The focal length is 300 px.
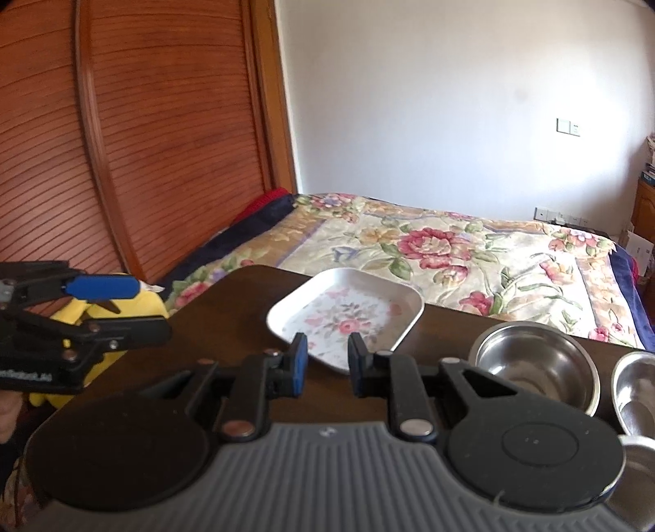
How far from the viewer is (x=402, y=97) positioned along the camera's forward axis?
1.673 m

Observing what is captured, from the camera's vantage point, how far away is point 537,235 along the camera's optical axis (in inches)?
39.66

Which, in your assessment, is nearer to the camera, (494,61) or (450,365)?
(450,365)

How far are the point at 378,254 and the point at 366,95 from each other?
1350 millimetres

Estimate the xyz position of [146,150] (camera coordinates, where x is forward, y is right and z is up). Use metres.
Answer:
(0.733, -0.550, 0.361)

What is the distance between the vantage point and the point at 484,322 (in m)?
0.323

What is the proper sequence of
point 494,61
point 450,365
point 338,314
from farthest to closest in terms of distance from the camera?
point 494,61
point 338,314
point 450,365

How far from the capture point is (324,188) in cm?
228.5

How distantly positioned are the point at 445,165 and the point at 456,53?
75.2 centimetres

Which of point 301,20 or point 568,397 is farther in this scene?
point 301,20

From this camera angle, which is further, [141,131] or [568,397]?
[141,131]

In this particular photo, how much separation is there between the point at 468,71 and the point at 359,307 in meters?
1.795

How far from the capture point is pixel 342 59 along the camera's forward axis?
1.684m

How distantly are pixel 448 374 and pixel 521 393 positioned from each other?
0.077 ft

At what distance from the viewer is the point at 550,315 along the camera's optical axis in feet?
2.166

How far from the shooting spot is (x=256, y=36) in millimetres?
939

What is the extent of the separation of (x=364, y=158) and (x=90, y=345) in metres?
2.110

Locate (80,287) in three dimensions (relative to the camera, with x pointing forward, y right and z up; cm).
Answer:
(15.7, -17.3, -1.1)

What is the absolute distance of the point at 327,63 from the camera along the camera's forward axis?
1.742 meters

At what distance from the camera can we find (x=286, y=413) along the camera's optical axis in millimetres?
248

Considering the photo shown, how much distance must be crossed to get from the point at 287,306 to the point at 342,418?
0.157 m

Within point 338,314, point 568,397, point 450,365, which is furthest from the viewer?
point 338,314

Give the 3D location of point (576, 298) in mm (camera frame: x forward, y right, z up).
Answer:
(690, 733, -80)
